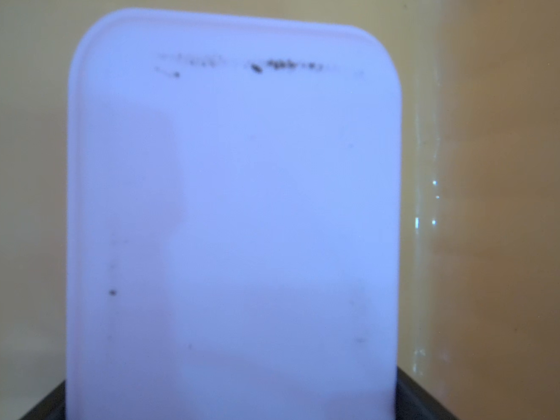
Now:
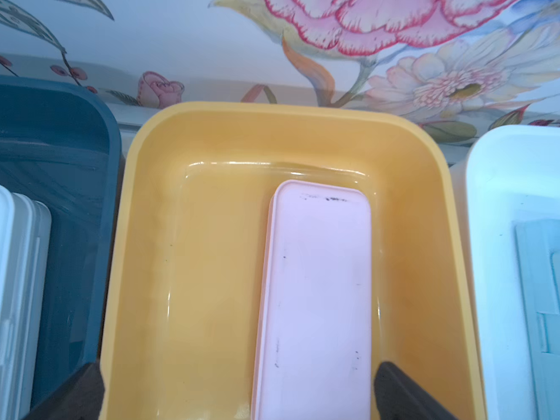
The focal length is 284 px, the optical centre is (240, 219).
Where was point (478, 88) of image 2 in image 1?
out of view
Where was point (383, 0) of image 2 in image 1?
out of view
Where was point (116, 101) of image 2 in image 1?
out of view
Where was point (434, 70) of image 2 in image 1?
out of view
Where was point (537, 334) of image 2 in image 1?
out of view
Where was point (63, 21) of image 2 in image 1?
out of view
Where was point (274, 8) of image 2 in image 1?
out of view
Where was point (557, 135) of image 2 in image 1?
out of view
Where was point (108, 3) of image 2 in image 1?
out of view
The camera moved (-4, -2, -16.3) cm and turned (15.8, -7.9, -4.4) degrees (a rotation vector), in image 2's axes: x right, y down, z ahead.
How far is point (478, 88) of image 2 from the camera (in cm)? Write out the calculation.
Same point in image 1: out of view, so can't triangulate
Depth ≈ 24.3 cm
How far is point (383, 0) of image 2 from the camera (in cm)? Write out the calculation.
Same point in image 1: out of view, so can't triangulate
Depth ≈ 17.9 cm
